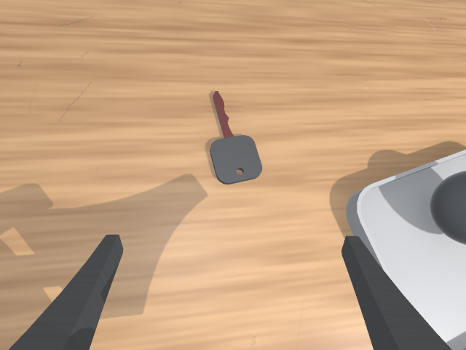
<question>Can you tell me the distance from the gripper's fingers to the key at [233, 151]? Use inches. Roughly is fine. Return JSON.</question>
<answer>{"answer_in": 3}</answer>
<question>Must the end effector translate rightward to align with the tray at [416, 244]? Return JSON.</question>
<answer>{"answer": true}</answer>
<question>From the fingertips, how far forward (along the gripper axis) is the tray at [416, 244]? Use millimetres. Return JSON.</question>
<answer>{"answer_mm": 42}</answer>
